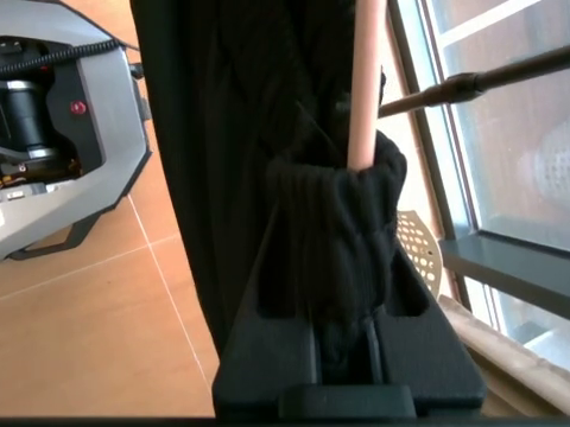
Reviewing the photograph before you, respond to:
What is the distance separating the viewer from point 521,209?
1.129 meters

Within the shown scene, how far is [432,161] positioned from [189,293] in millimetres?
916

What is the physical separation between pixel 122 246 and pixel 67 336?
32.2cm

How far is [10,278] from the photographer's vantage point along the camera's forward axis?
1.092 meters

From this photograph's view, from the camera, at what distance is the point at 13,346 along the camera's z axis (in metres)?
1.124

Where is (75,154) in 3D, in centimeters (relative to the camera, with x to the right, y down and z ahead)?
(-51.0, -14.3, 93.7)

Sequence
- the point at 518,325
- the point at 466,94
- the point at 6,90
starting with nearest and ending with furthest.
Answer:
the point at 466,94 < the point at 6,90 < the point at 518,325

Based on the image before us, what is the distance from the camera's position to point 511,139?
42.43 inches

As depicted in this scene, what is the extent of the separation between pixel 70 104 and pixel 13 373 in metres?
0.838

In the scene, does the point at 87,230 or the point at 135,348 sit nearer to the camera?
the point at 87,230

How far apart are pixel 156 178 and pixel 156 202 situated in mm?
71

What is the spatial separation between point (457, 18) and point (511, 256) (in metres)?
0.717

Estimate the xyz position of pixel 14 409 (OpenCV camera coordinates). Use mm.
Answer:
(-799, 582, 1137)

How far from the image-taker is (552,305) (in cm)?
87.2

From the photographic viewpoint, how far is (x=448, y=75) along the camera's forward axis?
1.229m

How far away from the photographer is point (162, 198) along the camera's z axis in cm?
114.3

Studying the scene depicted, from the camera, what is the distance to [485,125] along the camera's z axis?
1.159m

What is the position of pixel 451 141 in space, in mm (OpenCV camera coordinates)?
(566, -244, 1280)

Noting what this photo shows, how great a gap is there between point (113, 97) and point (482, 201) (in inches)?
45.78

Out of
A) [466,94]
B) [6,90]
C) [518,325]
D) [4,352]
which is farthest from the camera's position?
[518,325]

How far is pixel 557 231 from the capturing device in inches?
40.32

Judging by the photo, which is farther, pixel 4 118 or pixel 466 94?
pixel 4 118

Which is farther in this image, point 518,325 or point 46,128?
point 518,325
